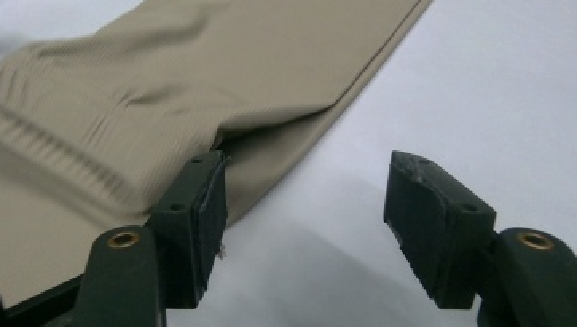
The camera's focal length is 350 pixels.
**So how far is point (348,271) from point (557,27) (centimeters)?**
20.2 cm

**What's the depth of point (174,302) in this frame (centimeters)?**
7.1 cm

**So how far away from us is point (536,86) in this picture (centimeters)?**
17.7 cm

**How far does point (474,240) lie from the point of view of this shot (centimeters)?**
7.1 cm

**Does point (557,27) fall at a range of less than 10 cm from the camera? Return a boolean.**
false

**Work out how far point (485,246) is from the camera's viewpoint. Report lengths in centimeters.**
7.1 cm

